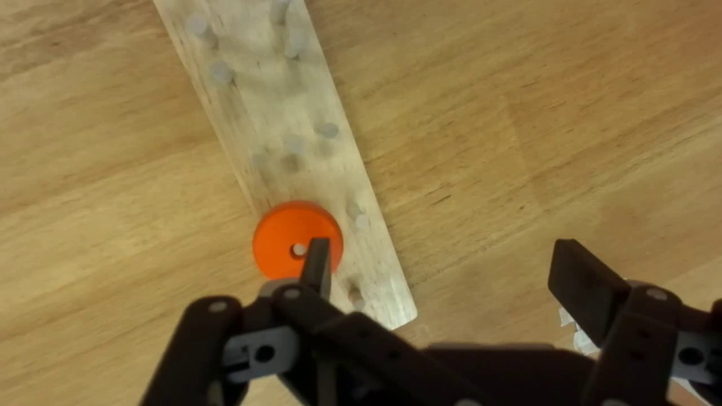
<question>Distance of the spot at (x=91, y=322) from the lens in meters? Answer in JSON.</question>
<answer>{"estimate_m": 0.186}</answer>
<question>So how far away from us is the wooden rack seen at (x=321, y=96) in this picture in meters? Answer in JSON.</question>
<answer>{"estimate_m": 0.177}</answer>
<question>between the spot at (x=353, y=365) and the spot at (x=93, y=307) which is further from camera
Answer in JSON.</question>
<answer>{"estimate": "spot at (x=93, y=307)"}</answer>
